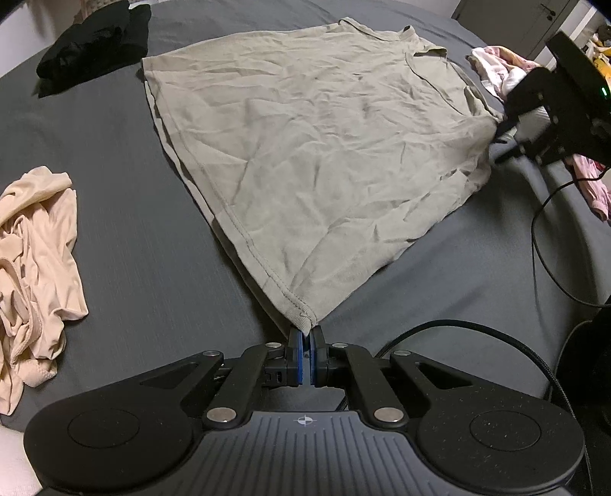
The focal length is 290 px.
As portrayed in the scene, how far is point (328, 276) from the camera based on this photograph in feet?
0.64

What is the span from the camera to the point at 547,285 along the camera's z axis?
0.27 meters

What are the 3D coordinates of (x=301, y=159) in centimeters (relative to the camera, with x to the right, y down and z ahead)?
(-0.4, -8.9, 22.7)

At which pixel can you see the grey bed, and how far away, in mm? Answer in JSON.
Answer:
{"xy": [126, 244], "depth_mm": 181}

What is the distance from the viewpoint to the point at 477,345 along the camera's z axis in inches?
8.43

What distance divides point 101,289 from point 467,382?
21.7cm

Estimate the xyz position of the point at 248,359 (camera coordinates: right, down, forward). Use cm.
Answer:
(-2.0, 3.2, 9.4)

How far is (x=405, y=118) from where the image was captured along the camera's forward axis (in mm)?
280

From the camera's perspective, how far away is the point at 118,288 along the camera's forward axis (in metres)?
0.17

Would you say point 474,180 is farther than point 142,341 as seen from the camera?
Yes

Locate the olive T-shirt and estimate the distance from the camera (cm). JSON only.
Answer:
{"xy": [313, 153], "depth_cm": 23.2}

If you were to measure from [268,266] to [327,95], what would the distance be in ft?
0.66

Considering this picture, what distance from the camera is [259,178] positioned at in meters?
0.21

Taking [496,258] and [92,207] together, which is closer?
[92,207]

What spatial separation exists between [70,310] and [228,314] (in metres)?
0.12

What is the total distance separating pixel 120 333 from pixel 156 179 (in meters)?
0.12

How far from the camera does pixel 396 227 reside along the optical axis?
0.22 m

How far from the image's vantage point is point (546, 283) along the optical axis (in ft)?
0.88

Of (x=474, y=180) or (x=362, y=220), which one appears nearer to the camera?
(x=362, y=220)
